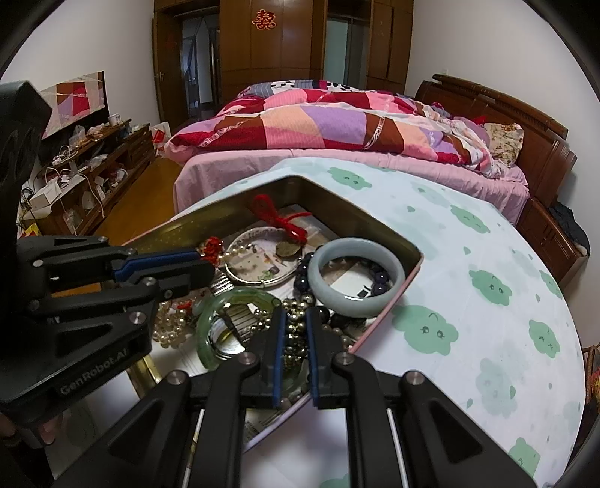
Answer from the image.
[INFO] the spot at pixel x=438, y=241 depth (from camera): 23 cm.
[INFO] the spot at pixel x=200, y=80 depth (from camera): 336 cm.
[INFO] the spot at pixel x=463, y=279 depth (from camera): 19 cm.
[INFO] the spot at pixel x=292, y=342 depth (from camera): 12 cm.
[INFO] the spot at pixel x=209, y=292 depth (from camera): 15 cm.
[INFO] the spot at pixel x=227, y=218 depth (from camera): 20 cm.
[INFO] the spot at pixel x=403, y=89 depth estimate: 245 cm.
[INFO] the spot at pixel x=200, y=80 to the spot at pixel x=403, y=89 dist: 377 cm.
